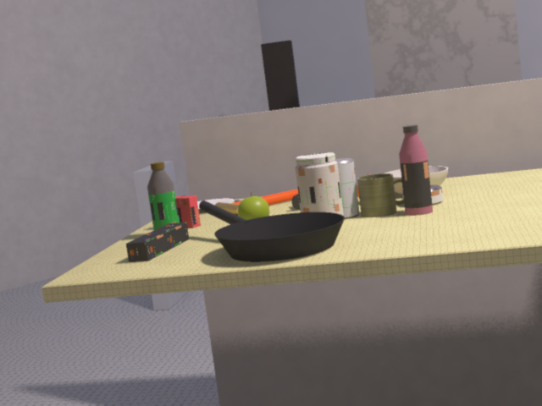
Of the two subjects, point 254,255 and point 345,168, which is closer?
point 254,255

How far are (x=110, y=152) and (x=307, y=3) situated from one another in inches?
67.56

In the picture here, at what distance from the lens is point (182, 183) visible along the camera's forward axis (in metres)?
5.811

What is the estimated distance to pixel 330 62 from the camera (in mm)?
5783

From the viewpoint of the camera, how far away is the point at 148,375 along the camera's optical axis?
315.1 cm

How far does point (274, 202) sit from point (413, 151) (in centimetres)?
49.5

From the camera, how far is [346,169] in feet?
5.740

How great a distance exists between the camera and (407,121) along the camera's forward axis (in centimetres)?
231.2

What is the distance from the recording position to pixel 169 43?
18.737ft

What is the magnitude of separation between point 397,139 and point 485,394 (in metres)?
0.771

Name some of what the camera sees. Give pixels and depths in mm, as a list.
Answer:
- bottle [415,173]: 1691 mm
- jar [318,183]: 1678 mm

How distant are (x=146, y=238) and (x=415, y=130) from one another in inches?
22.63

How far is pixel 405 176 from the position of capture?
1.704 m

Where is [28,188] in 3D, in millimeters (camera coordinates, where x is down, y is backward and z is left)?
(-89, -5062, 1457)

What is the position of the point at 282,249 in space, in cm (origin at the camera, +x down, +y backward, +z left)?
(8.0, -143.7, -1.9)

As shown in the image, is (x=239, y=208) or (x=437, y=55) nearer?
(x=239, y=208)

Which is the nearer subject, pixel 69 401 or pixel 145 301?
pixel 69 401

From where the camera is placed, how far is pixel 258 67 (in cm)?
624.1
